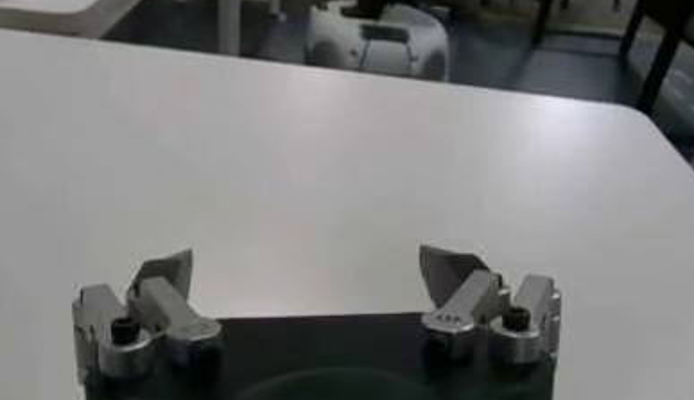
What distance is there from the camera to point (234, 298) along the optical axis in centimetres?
33.0

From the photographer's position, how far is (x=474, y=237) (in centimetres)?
40.5

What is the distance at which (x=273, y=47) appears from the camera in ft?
8.865

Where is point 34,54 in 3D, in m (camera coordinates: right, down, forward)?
(-0.293, -0.136, 0.537)

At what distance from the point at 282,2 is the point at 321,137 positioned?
2938mm

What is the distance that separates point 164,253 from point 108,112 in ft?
0.590

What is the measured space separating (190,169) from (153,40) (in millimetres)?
2400

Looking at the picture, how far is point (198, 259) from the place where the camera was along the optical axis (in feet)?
1.150

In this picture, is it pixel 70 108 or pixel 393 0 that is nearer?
pixel 70 108

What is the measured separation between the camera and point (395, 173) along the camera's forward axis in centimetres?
45.7

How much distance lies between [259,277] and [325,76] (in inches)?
11.24

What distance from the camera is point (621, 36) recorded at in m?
3.341

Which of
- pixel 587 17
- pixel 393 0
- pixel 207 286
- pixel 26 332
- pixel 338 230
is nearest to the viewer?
pixel 26 332

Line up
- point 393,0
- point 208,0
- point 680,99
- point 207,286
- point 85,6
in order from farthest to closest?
1. point 208,0
2. point 680,99
3. point 393,0
4. point 85,6
5. point 207,286

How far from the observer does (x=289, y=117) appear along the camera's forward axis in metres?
0.502

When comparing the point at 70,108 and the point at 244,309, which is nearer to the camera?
the point at 244,309

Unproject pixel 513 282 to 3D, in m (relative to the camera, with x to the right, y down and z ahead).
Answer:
(0.102, 0.050, 0.373)

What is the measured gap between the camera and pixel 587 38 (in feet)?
10.800

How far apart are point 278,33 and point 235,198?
8.533ft

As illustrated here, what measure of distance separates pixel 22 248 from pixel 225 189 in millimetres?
131

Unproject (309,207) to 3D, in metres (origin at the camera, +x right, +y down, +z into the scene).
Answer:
(-0.026, 0.005, 0.406)

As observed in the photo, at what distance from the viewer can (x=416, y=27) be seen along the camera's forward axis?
228.1cm

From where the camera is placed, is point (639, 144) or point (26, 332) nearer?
point (26, 332)
